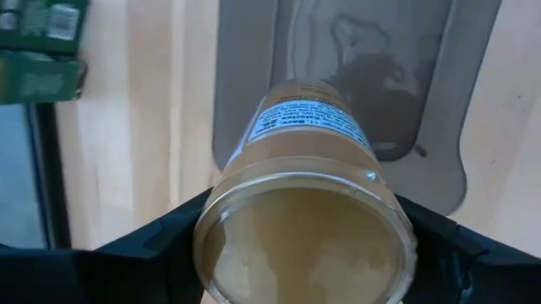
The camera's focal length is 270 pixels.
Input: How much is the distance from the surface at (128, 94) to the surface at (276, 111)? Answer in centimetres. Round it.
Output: ~23 centimetres
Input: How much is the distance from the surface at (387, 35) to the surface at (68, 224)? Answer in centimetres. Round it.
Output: ~41 centimetres
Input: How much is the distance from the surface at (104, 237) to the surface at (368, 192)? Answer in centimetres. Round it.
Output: ~37 centimetres
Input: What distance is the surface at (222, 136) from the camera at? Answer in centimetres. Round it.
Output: ~26 centimetres
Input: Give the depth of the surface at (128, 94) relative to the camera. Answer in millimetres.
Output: ~274 millimetres
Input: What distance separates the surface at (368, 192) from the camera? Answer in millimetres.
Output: ~65 millimetres
